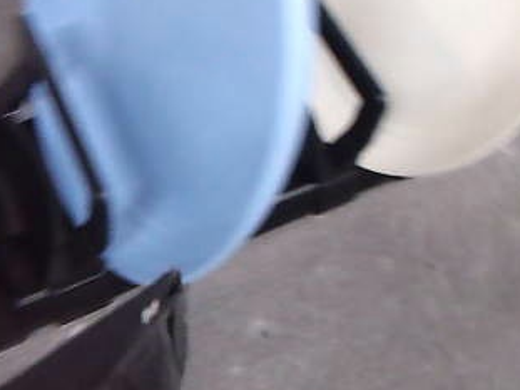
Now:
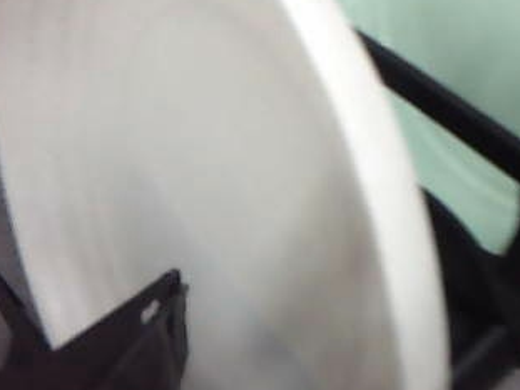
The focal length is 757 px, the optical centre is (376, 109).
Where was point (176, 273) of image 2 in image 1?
on the gripper
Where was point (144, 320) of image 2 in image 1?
on the gripper
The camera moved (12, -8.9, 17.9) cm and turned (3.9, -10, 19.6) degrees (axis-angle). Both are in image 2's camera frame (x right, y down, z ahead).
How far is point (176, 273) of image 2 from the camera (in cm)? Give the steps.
Match in image 1: it moves with the camera, so can't triangulate
Depth ≈ 12.6 cm
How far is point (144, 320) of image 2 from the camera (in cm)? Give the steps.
Match in image 1: it moves with the camera, so can't triangulate
Depth ≈ 10.6 cm
